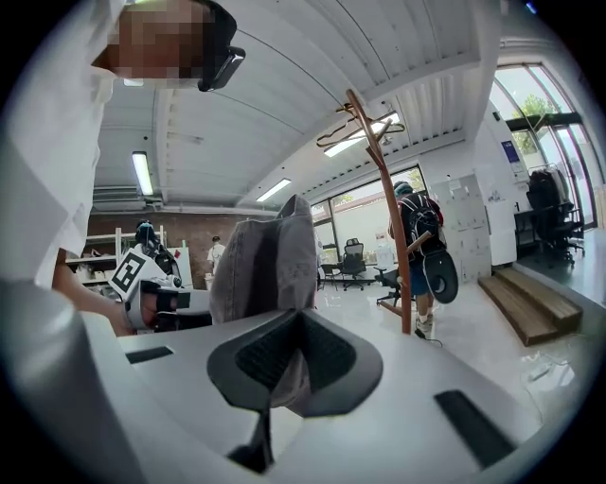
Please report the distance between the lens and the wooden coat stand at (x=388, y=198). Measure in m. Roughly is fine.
0.4 m.
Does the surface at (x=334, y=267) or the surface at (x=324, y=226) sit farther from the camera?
The surface at (x=324, y=226).
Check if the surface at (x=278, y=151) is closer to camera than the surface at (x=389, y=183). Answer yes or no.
No.
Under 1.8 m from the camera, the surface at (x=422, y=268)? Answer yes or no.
Yes.
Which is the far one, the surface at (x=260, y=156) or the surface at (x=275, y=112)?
The surface at (x=260, y=156).
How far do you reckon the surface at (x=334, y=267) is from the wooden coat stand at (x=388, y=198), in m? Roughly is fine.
3.2 m.
